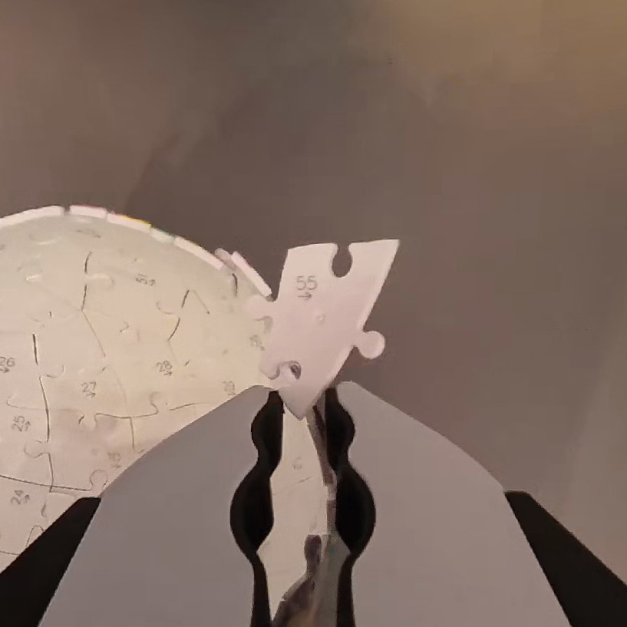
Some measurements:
I'd like to know the distance between the puzzle ball shell at (54, 394) and the grey table at (612, 172).
(A) 12.1 centimetres
(B) 23.6 centimetres
=> B
Straight-line distance, pixel (315, 234) to pixel (483, 106)?
(A) 6.0 centimetres
(B) 9.9 centimetres
(C) 3.7 centimetres
(D) 16.2 centimetres
=> B
In three-dimensional space, how far apart are pixel (170, 151) and pixel (599, 148)?
(A) 10.7 centimetres
(B) 6.3 centimetres
(C) 18.3 centimetres
=> C
how far is pixel (29, 480) from pixel (466, 614) in real life
(A) 14.4 centimetres
(B) 68.7 centimetres
(C) 31.5 centimetres
(D) 6.6 centimetres
=> A
Distance from camera to the grey table at (612, 172): does it exceed 50 centimetres?
(A) No
(B) Yes
=> A
Which is at a greater distance from the camera, the puzzle ball shell at (54, 394) or pixel (483, 106)?
(A) pixel (483, 106)
(B) the puzzle ball shell at (54, 394)
=> A
Need to know if pixel (29, 480) is further from the camera than pixel (589, 292).
(A) Yes
(B) No
=> B
